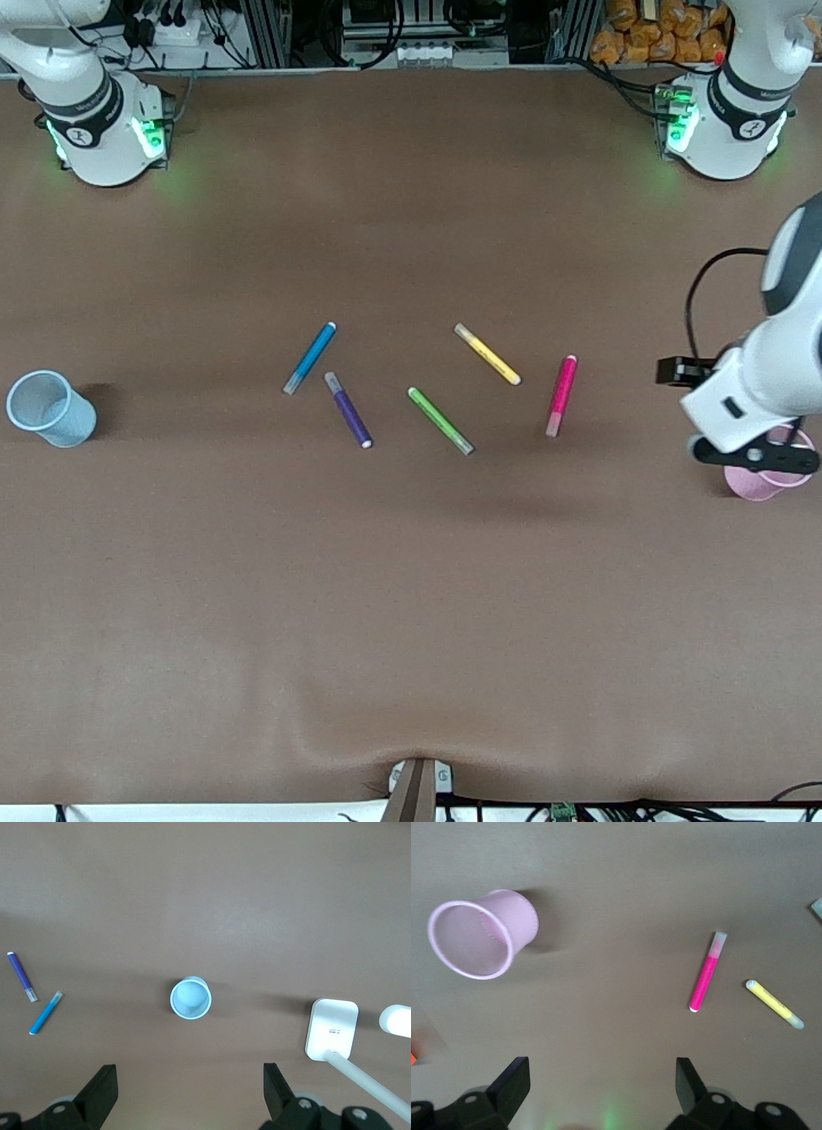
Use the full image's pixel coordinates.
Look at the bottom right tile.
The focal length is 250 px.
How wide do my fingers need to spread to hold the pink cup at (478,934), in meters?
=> About 0.086 m, judging by the image.
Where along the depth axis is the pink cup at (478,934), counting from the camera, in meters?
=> The camera is 0.338 m from the pink cup at (478,934).
